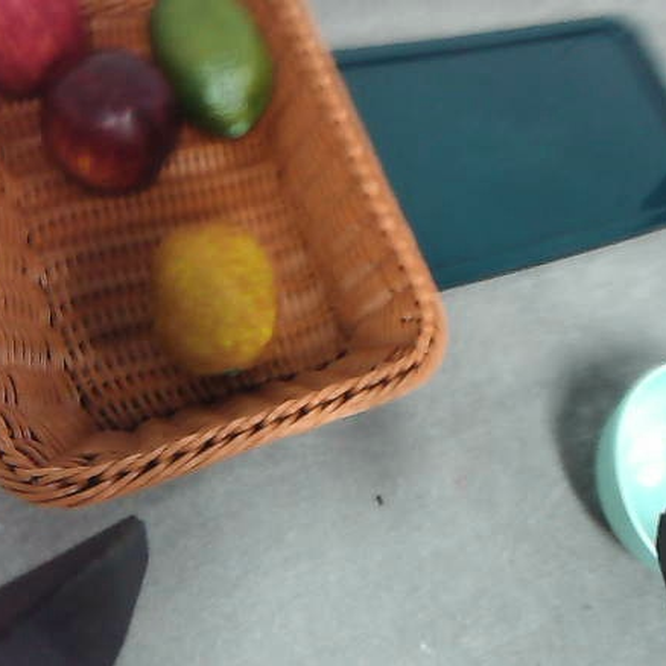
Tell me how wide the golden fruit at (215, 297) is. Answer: Around 5.4 centimetres across.
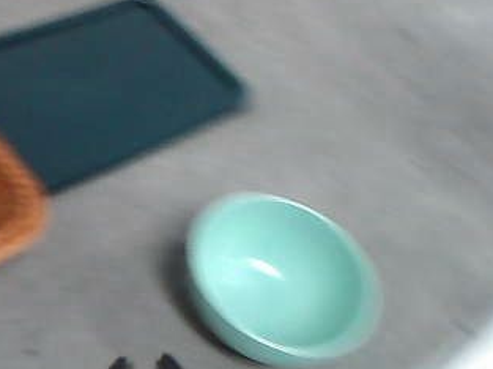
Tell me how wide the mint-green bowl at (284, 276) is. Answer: Around 12.3 centimetres across.
